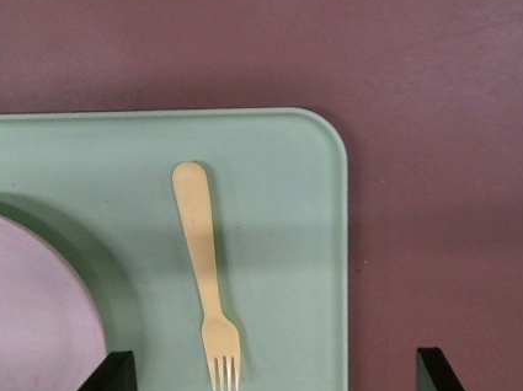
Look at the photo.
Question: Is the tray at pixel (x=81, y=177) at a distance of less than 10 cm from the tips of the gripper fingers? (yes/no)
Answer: no

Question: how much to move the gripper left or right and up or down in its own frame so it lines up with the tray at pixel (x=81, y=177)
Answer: left 13.3 cm, up 4.6 cm

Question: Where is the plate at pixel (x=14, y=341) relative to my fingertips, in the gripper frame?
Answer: left 19.1 cm, down 6.8 cm, forward 15.7 cm

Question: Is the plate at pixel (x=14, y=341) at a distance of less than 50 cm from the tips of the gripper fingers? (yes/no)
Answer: yes

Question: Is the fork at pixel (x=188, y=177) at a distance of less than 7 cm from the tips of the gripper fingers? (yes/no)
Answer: no

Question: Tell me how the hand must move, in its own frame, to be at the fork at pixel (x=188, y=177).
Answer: left 6.3 cm, up 4.7 cm, forward 14.2 cm

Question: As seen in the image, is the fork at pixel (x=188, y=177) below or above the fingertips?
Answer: above

